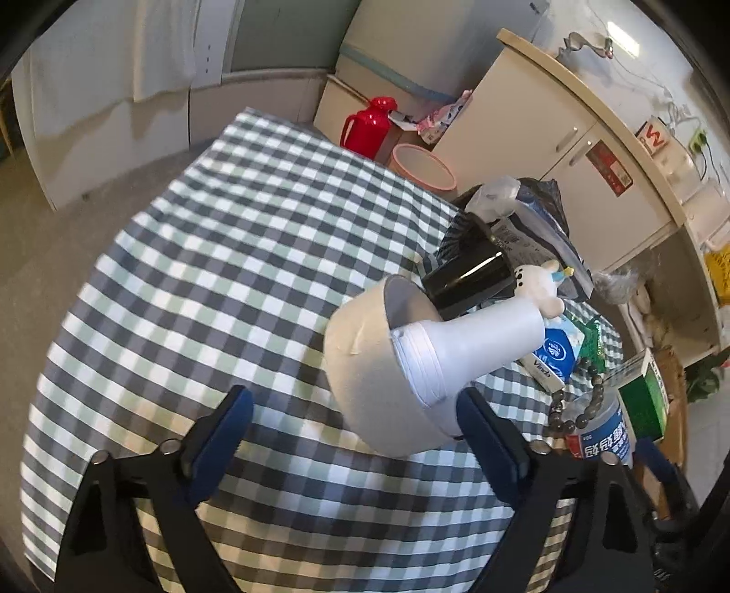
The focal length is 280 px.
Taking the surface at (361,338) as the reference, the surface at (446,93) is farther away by 59.7 centimeters.
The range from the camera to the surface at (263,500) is 10.5 centimeters.
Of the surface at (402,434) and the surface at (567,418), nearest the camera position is the surface at (402,434).
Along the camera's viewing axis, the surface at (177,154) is 79.6 centimeters out.
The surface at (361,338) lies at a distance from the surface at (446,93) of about 101.4 centimeters.
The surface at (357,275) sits 17.5 centimeters from the camera.
